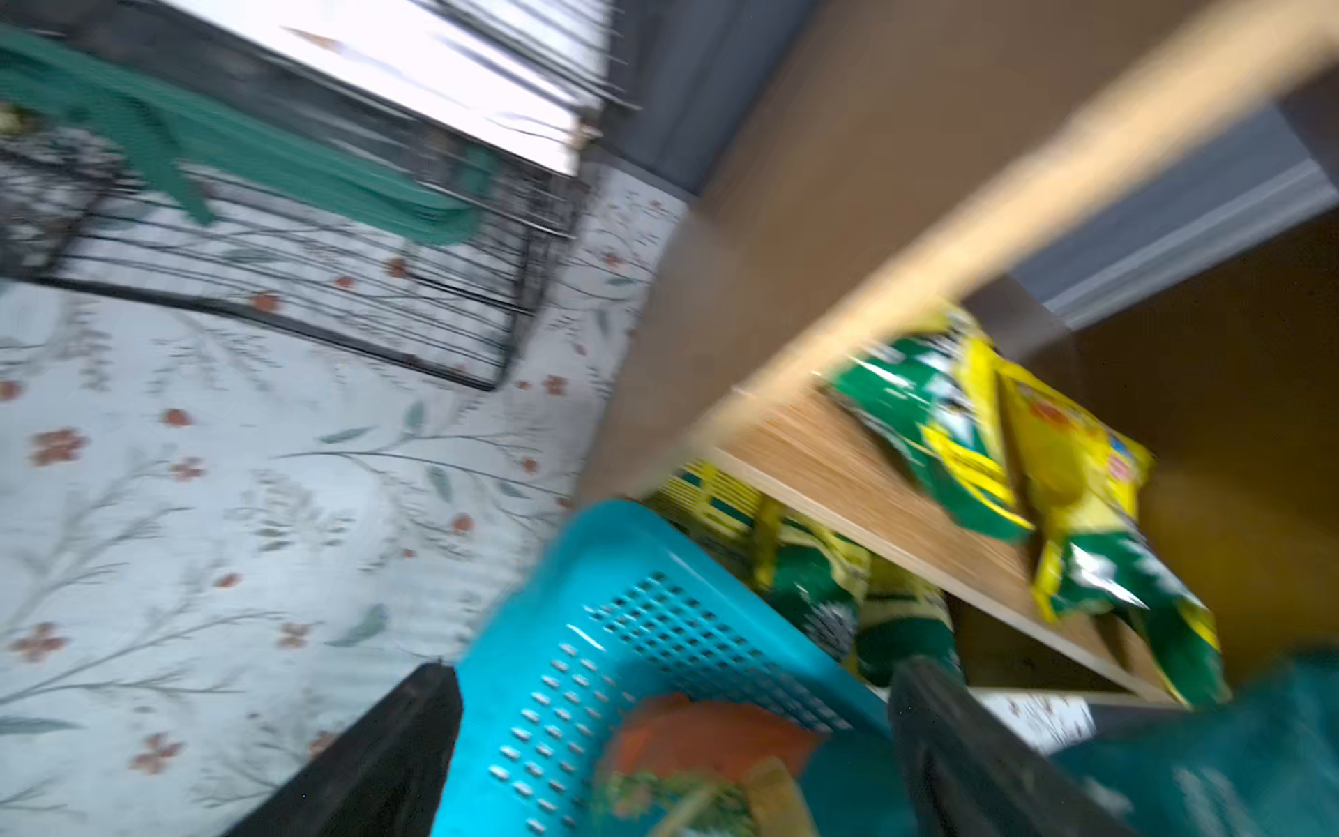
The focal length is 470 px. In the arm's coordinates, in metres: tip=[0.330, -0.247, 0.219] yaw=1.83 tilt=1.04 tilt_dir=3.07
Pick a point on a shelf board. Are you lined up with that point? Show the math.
Shelf board: pixel (811, 457)
Where the gripper would land if lowered straight down: (493, 683)
Error right in the image ≈ 0.085 m
Error up in the image ≈ 0.076 m
Image right, in the arm's axes = (cos(yaw), sin(yaw)) = (cos(1.83), sin(1.83)) = (-0.256, 0.967)
Image up, in the arm's axes = (-sin(yaw), cos(yaw)) = (-0.967, -0.256)
Move = error right × image right + error up × image up = 0.085 × (-0.256, 0.967) + 0.076 × (-0.967, -0.256) = (-0.095, 0.063) m
New position = tip + move = (0.330, -0.247) + (-0.095, 0.063) = (0.235, -0.184) m
Length of the move = √((-0.095)² + 0.063²) = 0.114 m
Lined up (within 0.02 m)? 0.114 ≥ 0.02, so no
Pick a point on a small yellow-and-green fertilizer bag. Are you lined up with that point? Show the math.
Small yellow-and-green fertilizer bag: pixel (1085, 469)
Where the gripper would land if lowered straight down: (493, 683)
Error right in the image ≈ 0.236 m
Error up in the image ≈ 0.085 m
Image right, in the arm's axes = (cos(yaw), sin(yaw)) = (cos(1.83), sin(1.83)) = (-0.256, 0.967)
Image up, in the arm's axes = (-sin(yaw), cos(yaw)) = (-0.967, -0.256)
Move = error right × image right + error up × image up = 0.236 × (-0.256, 0.967) + 0.085 × (-0.967, -0.256) = (-0.143, 0.206) m
New position = tip + move = (0.330, -0.247) + (-0.143, 0.206) = (0.187, -0.041) m
Length of the move = √((-0.143)² + 0.206²) = 0.251 m
Lined up (within 0.02 m)? 0.251 ≥ 0.02, so no
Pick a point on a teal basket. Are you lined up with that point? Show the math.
Teal basket: pixel (630, 620)
Where the gripper would land if lowered straight down: (493, 683)
Error right in the image ≈ 0.063 m
Error up in the image ≈ 0.029 m
Image right, in the arm's axes = (cos(yaw), sin(yaw)) = (cos(1.83), sin(1.83)) = (-0.256, 0.967)
Image up, in the arm's axes = (-sin(yaw), cos(yaw)) = (-0.967, -0.256)
Move = error right × image right + error up × image up = 0.063 × (-0.256, 0.967) + 0.029 × (-0.967, -0.256) = (-0.044, 0.053) m
New position = tip + move = (0.330, -0.247) + (-0.044, 0.053) = (0.286, -0.194) m
Length of the move = √((-0.044)² + 0.053²) = 0.069 m
Lined up (within 0.02 m)? 0.069 ≥ 0.02, so no
